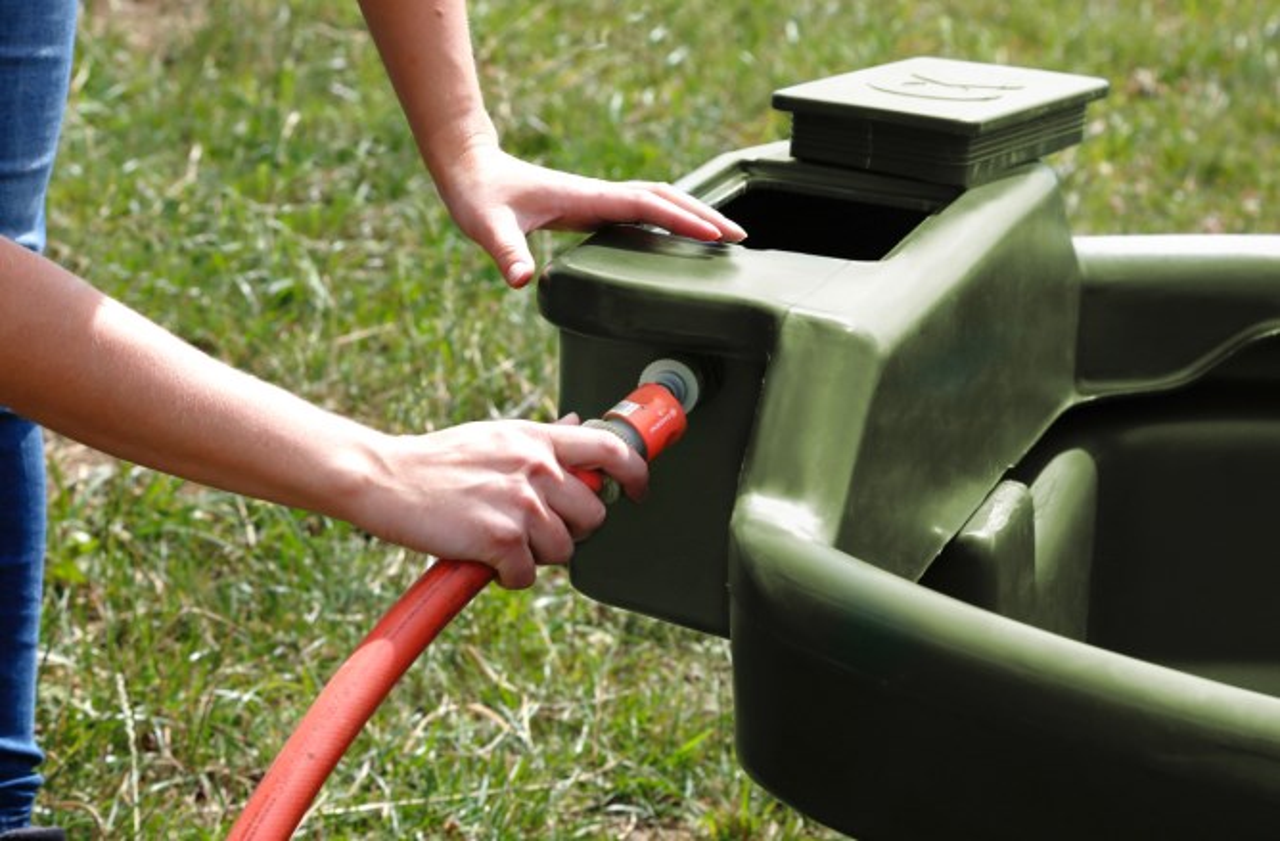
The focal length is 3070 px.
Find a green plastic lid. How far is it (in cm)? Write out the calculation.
Pixel: (939, 119)
Endpoints: (794, 123), (1104, 92)
Size in pixels = sqrt((1104 - 794)**2 + (123 - 92)**2) = 312 px
Actual size ~ 19.1 cm
Distance from the camera = focal length * actual size / size in pixels = 3070 * 19.1 / 312 = 187.9 cm
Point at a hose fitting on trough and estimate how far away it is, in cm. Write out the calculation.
Pixel: (650, 414)
Endpoints: (596, 491), (686, 364)
Size in pixels = sqrt((686 - 596)**2 + (491 - 364)**2) = 156 px
Actual size ~ 8.5 cm
Distance from the camera = focal length * actual size / size in pixels = 3070 * 8.5 / 156 = 167.3 cm
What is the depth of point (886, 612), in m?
1.485
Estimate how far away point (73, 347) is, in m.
1.563
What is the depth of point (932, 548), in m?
1.741
